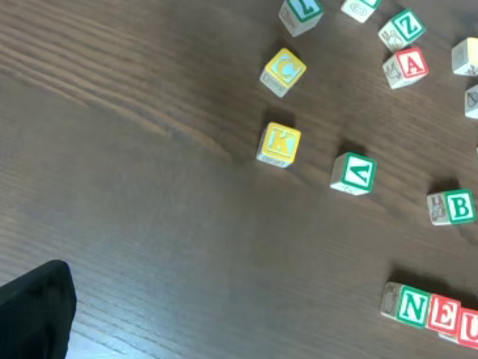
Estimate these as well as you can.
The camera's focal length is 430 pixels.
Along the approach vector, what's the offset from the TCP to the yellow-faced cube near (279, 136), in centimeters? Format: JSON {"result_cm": 26.9}
